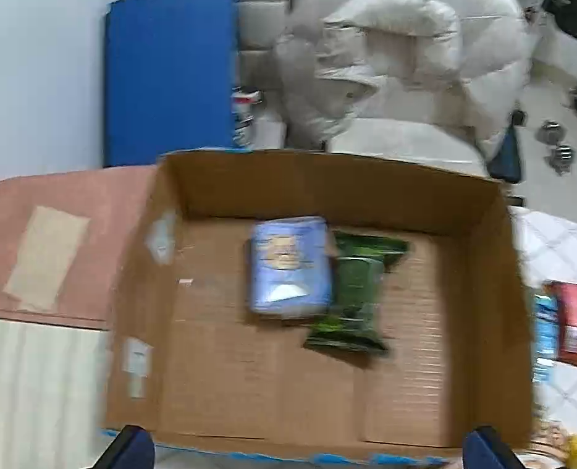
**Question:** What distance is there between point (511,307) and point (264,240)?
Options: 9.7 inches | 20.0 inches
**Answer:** 9.7 inches

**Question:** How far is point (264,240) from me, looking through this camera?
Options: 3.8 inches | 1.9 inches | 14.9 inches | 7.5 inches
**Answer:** 14.9 inches

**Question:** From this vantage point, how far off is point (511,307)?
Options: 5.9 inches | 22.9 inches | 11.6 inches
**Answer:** 11.6 inches

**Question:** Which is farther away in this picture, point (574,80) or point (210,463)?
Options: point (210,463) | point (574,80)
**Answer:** point (574,80)

